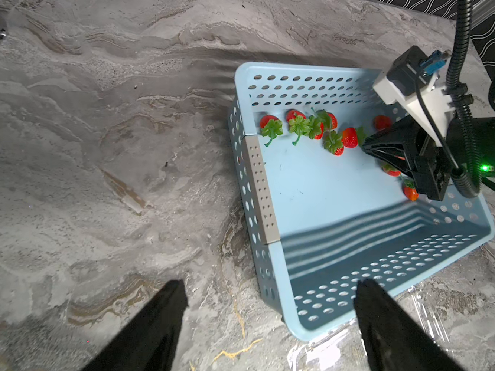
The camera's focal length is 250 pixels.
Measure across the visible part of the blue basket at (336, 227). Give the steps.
True size ≈ 23.0 cm
Edge pixels: (272, 63), (397, 293)
Size in pixels = √((397 − 272)² + (293 − 63)²) = 262 px
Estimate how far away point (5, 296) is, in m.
0.177
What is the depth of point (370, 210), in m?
0.340
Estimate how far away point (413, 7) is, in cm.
60.8
